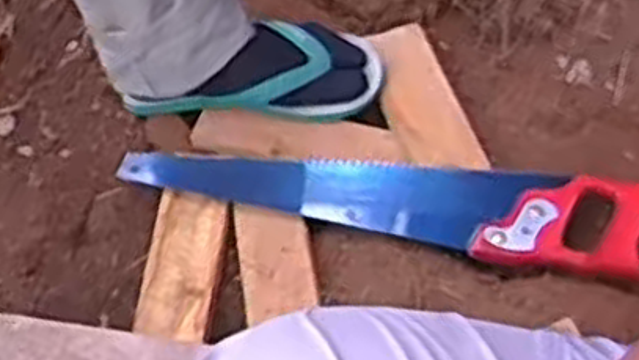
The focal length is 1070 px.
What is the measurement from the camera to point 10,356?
2.835ft

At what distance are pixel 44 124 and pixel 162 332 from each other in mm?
299

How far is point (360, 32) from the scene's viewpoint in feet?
3.51

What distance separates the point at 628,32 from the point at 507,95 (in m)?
0.12

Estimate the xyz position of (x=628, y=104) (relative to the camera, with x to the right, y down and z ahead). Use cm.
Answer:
(26.6, -6.5, 92.2)

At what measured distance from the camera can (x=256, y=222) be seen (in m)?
0.93

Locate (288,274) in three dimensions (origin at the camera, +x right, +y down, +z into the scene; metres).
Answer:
(-0.027, 0.080, 0.907)

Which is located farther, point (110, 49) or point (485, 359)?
point (110, 49)

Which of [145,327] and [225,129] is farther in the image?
[225,129]

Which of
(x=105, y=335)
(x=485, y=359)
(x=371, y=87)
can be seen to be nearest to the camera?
(x=485, y=359)

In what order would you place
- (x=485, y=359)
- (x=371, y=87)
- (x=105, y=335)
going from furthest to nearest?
(x=371, y=87) > (x=105, y=335) > (x=485, y=359)

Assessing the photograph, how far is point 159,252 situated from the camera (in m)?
0.94

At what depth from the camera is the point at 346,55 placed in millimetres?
984

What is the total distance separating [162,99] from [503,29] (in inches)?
12.85

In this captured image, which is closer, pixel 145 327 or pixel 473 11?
pixel 145 327

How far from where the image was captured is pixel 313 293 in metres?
0.90

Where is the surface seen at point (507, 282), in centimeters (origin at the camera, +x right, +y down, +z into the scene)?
(15.3, 8.3, 86.9)

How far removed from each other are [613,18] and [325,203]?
301 mm

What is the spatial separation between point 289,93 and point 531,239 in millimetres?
269

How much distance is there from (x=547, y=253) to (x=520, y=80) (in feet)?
0.61

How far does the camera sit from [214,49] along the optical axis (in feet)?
3.22

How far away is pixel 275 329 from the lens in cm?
63.7

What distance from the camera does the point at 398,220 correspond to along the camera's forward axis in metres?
0.90
